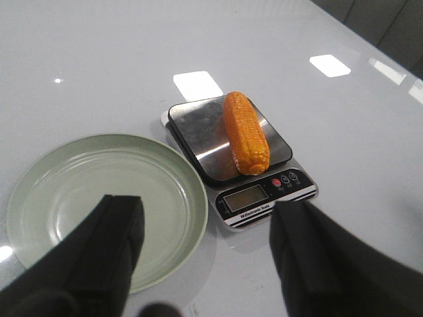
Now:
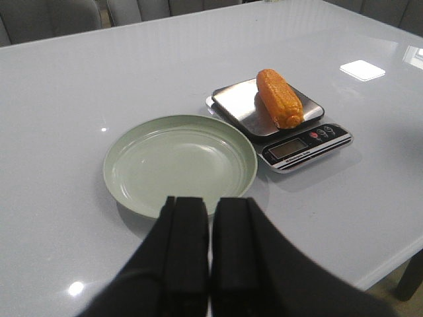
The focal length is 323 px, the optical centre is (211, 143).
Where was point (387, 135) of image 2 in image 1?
[352, 187]
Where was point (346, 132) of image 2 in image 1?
[311, 183]
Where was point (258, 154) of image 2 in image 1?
[211, 204]
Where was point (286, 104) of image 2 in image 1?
[252, 149]
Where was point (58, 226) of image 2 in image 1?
out of view
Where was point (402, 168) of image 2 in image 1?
[362, 232]
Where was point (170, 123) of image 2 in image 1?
[113, 142]
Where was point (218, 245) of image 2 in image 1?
on the gripper
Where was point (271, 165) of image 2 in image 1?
[224, 220]
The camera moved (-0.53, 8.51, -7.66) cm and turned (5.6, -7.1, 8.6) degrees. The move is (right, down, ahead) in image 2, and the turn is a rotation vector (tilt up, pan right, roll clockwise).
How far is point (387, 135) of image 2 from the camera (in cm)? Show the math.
Match in image 1: (352, 187)
Lens distortion: small
Corrected for the turn = (352, 187) rotated by (-5.6, 7.1, -8.6) degrees = (413, 197)
Parallax in y = 197 - 135 = 62 px
Pixels from centre = 197 - 143 = 54 px
Depth = (focal length * move down - pixels from centre * move ahead) / parallax = (323 * 8.51 - 54 * (-7.66)) / 62 = (2748.73 - (-413.64)) / 62 = 3162.37 / 62 = 51.0 cm
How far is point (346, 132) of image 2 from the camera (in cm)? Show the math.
Match in image 1: (311, 183)
Lens distortion: small
Corrected for the turn = (311, 183) rotated by (-5.6, 7.1, -8.6) degrees = (366, 199)
Parallax in y = 199 - 132 = 67 px
Pixels from centre = 199 - 143 = 56 px
Depth = (focal length * move down - pixels from centre * move ahead) / parallax = (323 * 8.51 - 56 * (-7.66)) / 67 = (2748.73 - (-428.96)) / 67 = 3177.69 / 67 = 47.4 cm
